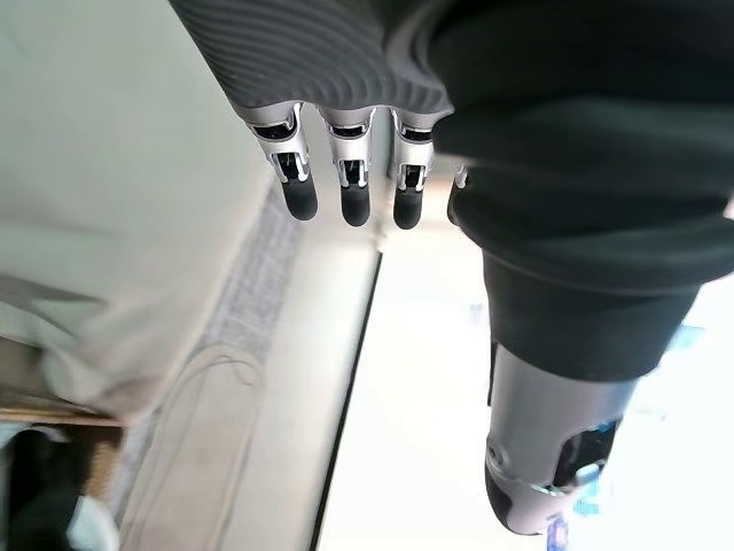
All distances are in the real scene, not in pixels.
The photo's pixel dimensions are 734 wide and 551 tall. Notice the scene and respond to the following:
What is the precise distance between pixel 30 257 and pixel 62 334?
132mm

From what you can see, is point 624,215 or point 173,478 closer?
point 624,215

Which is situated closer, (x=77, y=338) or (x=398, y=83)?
(x=398, y=83)

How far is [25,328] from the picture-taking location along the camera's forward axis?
16.07 inches

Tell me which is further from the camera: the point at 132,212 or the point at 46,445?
the point at 46,445

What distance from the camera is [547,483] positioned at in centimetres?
7.1

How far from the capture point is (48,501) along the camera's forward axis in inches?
17.13

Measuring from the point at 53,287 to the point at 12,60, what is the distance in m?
0.203

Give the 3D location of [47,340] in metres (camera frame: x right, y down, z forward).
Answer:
(-0.389, 0.047, 0.425)

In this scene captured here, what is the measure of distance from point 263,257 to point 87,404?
77.1 cm

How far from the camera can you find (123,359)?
472 millimetres

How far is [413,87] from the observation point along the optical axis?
0.241ft

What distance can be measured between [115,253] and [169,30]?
0.210 meters

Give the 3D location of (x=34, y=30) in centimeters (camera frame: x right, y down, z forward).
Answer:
(-23.4, -18.4, 23.9)

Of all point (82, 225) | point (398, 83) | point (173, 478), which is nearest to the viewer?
point (398, 83)

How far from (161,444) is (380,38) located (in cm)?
108.7

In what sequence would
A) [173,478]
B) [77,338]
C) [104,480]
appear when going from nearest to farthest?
[77,338], [104,480], [173,478]

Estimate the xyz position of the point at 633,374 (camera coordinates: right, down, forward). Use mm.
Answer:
(40, 12, 57)

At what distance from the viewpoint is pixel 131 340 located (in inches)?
17.66

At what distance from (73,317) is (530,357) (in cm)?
48.7

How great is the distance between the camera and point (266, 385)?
52.39 inches

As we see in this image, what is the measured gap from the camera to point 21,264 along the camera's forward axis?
1.058 feet

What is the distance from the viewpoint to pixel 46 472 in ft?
1.455
